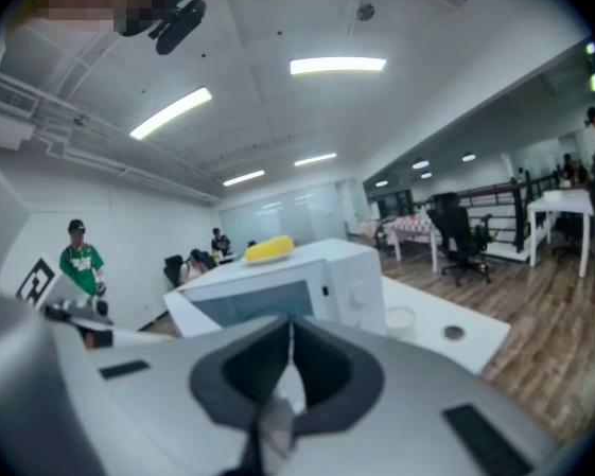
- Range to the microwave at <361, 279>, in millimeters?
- That's 281 mm.
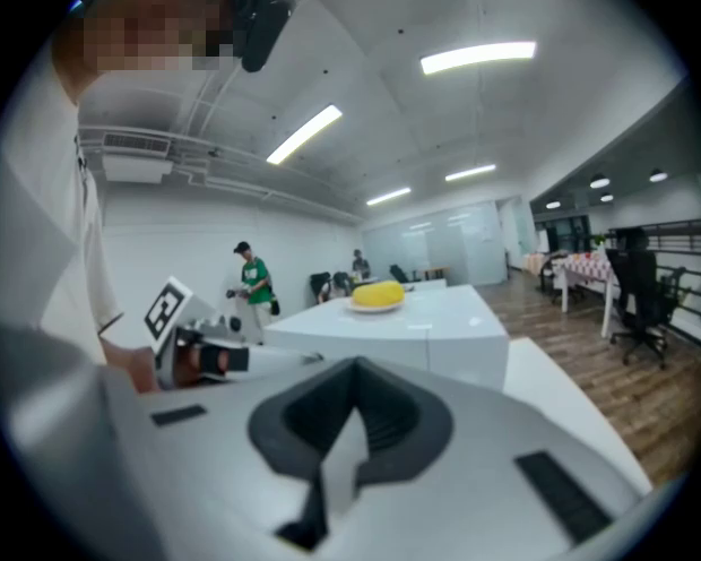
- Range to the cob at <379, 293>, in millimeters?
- That's 344 mm.
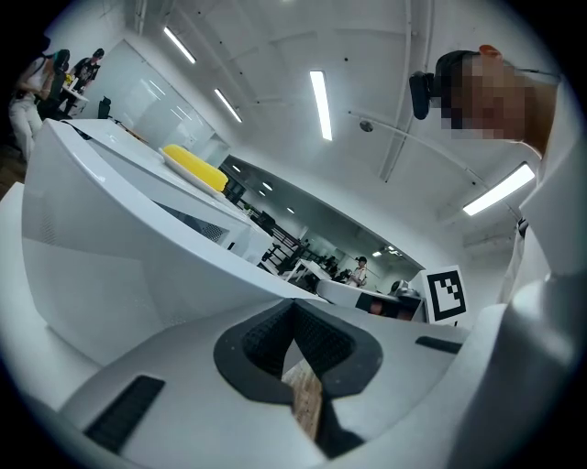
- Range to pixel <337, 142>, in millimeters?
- That's 2978 mm.
